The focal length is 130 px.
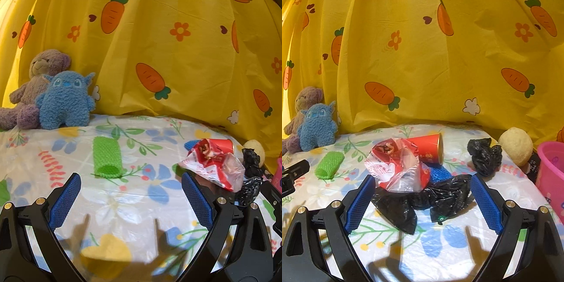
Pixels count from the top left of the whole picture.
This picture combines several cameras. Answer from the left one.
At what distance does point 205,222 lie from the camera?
0.214 ft

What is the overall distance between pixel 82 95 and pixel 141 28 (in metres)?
0.311

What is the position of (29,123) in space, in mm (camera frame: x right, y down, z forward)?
(-323, -49, 280)

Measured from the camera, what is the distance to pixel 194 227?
163mm

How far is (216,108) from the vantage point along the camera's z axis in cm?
41.6

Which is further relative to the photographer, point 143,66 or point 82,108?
point 143,66

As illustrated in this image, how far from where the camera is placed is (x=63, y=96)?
323 mm

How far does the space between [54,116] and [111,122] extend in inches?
7.34

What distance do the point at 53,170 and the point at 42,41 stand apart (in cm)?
58.7

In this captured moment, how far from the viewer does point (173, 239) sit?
0.477 feet

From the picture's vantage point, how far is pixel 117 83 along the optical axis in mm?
376

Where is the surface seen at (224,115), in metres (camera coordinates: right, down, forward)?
(0.319, -0.093, 0.420)

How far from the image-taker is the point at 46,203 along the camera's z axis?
2.39 inches

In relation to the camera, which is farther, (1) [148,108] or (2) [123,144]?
(1) [148,108]

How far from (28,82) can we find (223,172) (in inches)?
27.84

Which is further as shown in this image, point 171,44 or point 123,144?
point 171,44

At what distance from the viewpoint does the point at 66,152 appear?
0.890ft
